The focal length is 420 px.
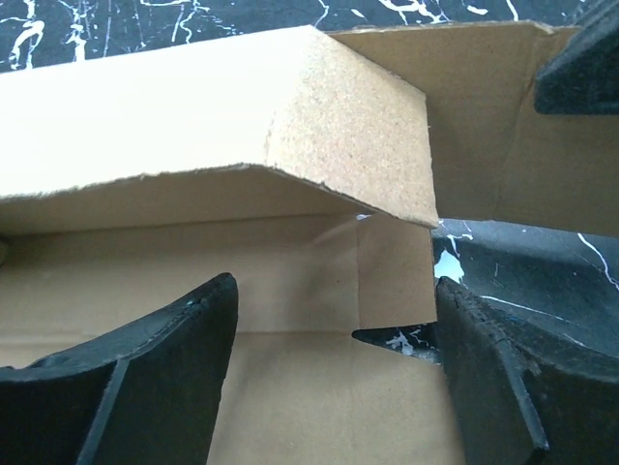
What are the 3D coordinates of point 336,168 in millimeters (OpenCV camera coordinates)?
(5, -13, 83)

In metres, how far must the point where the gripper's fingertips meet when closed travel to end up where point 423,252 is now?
0.04

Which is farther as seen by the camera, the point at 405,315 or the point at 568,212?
the point at 405,315

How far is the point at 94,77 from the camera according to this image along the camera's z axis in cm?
11.1

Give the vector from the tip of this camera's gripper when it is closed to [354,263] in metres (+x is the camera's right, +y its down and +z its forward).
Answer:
(0.010, -0.006, 0.025)

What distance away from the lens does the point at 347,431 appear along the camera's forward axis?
14.8 cm

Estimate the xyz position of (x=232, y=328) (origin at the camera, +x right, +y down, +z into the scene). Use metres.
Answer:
(-0.026, 0.033, 0.147)

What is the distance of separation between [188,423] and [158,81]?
0.272ft

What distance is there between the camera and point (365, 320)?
0.535 ft

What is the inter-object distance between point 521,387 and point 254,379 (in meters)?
0.11

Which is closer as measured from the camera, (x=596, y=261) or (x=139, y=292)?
(x=596, y=261)

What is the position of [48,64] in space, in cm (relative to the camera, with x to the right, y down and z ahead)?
(-17.1, -11.1, 28.7)

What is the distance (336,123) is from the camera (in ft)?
0.29

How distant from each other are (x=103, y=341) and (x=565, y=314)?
152 millimetres

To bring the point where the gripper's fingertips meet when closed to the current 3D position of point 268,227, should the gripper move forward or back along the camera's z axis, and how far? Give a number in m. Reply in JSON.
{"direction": "forward", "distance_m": 0.040}

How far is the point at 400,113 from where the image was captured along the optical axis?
0.331 ft

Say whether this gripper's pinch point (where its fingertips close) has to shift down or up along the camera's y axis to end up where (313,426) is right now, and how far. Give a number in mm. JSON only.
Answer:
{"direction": "down", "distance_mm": 51}

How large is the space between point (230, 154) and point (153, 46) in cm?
23.7

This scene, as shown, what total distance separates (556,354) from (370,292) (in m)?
0.09

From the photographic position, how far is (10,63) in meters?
0.30

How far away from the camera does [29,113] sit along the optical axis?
111mm

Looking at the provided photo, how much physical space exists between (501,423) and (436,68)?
84mm

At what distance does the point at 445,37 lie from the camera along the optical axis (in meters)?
0.10

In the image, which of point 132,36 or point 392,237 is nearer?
point 392,237

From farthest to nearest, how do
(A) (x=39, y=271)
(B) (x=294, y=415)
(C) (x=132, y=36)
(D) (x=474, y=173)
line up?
(C) (x=132, y=36)
(A) (x=39, y=271)
(B) (x=294, y=415)
(D) (x=474, y=173)

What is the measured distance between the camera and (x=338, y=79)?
0.311ft

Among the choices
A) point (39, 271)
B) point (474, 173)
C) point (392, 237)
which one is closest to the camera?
point (474, 173)
